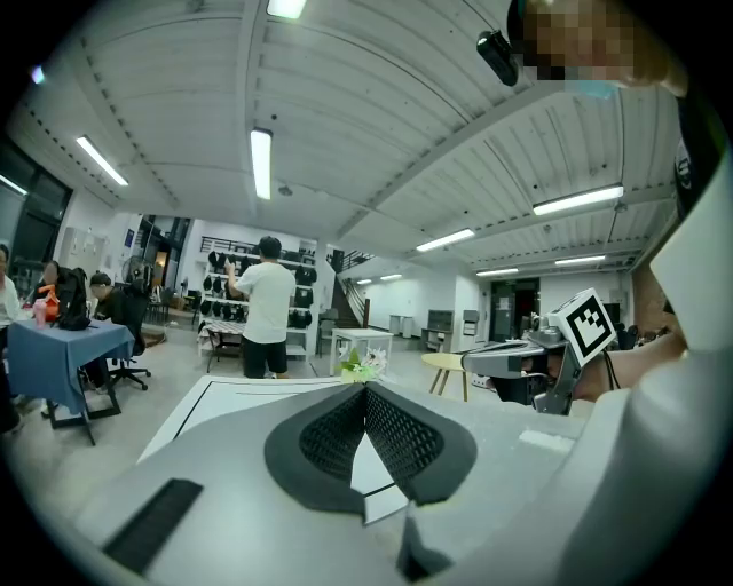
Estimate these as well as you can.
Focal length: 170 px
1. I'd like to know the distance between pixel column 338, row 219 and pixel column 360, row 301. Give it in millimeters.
3402 mm
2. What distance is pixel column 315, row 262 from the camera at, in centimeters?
377.6 cm
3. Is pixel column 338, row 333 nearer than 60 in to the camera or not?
no
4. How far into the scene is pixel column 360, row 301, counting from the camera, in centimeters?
626.4 cm
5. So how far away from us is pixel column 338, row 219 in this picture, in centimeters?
339.6 cm
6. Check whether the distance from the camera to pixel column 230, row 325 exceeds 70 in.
yes
